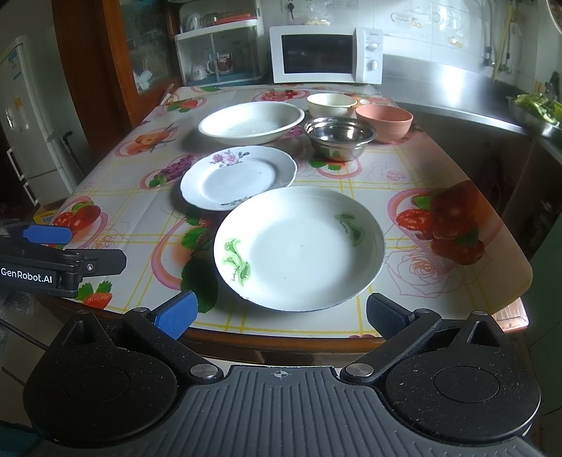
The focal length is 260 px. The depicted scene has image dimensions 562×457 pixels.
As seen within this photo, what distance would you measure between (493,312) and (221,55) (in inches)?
49.64

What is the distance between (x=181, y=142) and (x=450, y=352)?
0.625 meters

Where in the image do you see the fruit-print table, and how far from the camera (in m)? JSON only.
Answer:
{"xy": [456, 169], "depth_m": 0.327}

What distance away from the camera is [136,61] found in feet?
2.497

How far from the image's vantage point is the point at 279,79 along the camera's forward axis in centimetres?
91.7

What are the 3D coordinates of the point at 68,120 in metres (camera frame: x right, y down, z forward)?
(-1.189, -0.627, 1.004)

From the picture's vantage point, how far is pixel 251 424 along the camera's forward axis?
40mm

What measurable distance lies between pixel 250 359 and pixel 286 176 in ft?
0.844

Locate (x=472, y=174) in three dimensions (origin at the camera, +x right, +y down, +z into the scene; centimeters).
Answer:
(129.4, -39.8, 142.2)

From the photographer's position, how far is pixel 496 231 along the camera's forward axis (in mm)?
225

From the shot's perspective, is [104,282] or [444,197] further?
[444,197]

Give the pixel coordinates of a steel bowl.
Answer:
(339, 137)

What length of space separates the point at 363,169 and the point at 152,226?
13.55 inches

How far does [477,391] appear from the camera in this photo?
1.57 inches

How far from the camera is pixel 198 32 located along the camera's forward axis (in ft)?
2.768

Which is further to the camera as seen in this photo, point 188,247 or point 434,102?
point 434,102

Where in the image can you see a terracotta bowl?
[384,121]

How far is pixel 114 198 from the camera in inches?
16.53

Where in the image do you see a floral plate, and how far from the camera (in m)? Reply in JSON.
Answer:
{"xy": [239, 175], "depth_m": 0.409}

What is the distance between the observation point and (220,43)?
0.907 m

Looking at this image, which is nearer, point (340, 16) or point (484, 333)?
point (484, 333)

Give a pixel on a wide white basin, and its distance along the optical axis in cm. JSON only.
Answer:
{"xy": [250, 121], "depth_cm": 59.5}

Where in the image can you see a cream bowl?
(332, 103)
